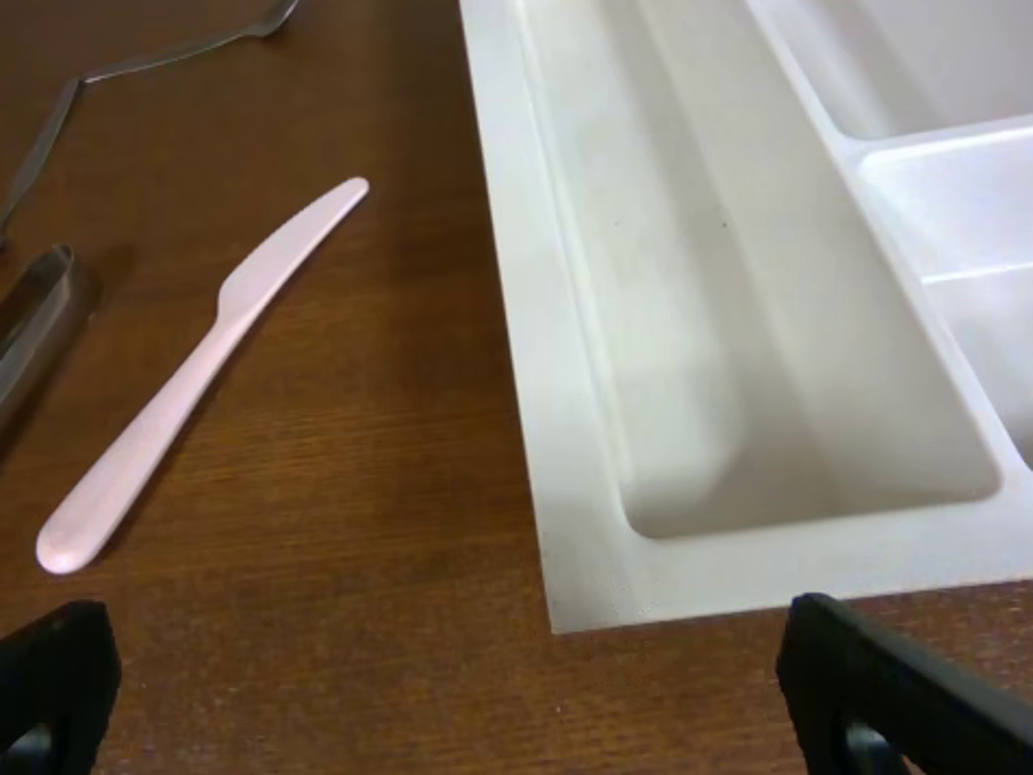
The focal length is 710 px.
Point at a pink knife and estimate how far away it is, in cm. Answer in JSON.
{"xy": [72, 537], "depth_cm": 21.4}
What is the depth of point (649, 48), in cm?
29.3
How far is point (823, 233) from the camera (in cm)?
19.5
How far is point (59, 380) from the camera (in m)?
0.254
